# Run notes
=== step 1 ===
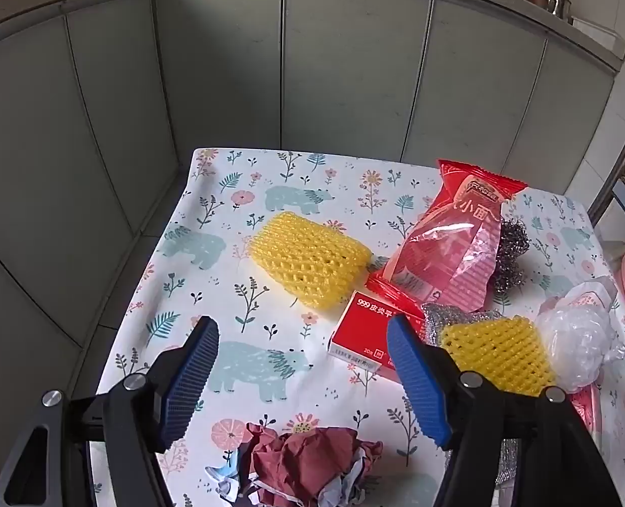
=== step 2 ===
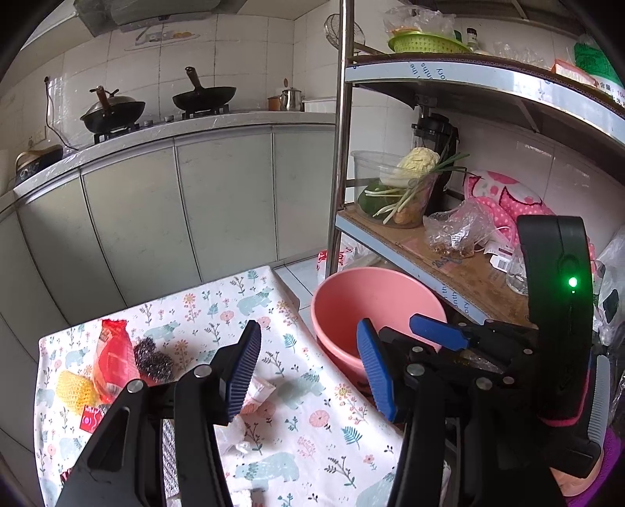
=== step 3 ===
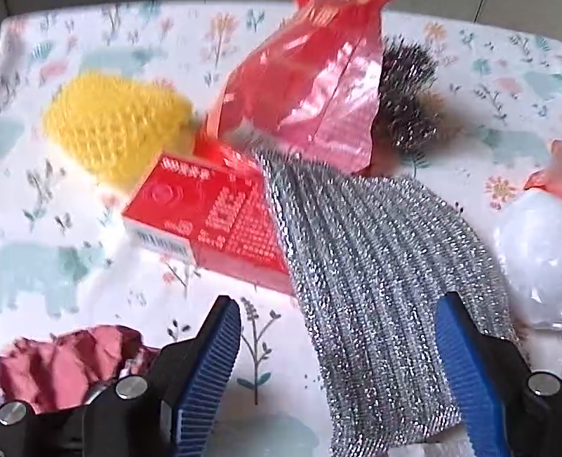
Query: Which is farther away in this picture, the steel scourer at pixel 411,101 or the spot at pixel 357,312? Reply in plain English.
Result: The steel scourer at pixel 411,101 is deeper.
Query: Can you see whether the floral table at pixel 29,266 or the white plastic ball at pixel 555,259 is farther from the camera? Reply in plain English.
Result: The floral table is the farther one.
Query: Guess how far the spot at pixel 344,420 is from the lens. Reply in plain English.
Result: Around 5.7 inches.
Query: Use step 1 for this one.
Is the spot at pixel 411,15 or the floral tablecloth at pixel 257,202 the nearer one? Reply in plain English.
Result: The floral tablecloth at pixel 257,202 is closer.
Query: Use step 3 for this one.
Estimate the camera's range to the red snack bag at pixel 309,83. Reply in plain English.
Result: Somewhere near 8.8 inches.
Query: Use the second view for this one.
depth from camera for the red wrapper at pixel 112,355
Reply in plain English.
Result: That's 9.0 inches.
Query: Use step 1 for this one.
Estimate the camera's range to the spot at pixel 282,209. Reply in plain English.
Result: Estimated at 11.1 inches.
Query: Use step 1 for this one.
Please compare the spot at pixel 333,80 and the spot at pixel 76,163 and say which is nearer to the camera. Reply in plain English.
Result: The nearer one is the spot at pixel 76,163.
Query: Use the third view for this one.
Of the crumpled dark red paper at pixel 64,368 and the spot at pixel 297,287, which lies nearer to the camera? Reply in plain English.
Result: The crumpled dark red paper at pixel 64,368, it seems.
